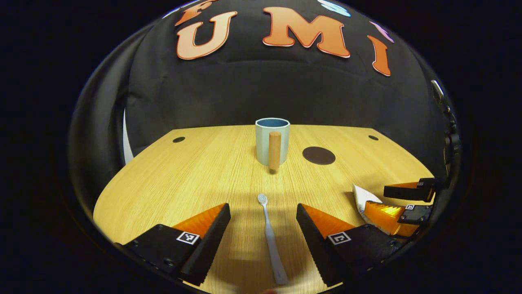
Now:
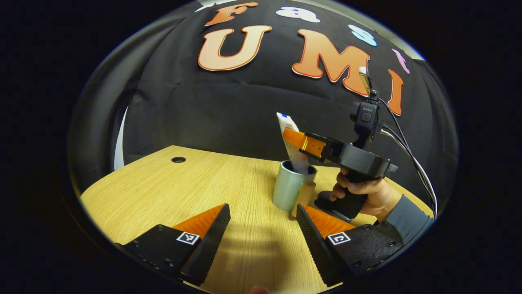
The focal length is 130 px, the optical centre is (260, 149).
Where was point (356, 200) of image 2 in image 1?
moved
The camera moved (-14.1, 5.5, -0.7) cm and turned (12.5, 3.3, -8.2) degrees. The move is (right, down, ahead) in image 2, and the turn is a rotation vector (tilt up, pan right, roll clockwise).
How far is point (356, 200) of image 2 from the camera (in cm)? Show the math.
Match in image 1: it moved, so can't triangulate
Depth ≈ 15.3 cm
